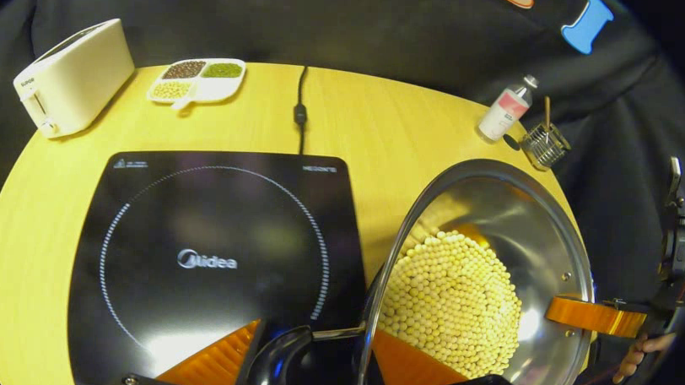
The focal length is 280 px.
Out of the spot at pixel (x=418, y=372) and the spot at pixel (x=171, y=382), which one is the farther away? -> The spot at pixel (x=418, y=372), it's more distant.
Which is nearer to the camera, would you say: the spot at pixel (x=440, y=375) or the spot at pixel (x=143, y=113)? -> The spot at pixel (x=440, y=375) is the nearer one.
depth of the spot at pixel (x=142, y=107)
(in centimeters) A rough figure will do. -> Close to 31 cm.
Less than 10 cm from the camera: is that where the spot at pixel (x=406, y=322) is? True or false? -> false
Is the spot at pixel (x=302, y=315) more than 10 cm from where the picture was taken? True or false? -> true
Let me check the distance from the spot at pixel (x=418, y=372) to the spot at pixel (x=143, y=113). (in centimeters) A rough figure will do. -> Looks like 45 cm.
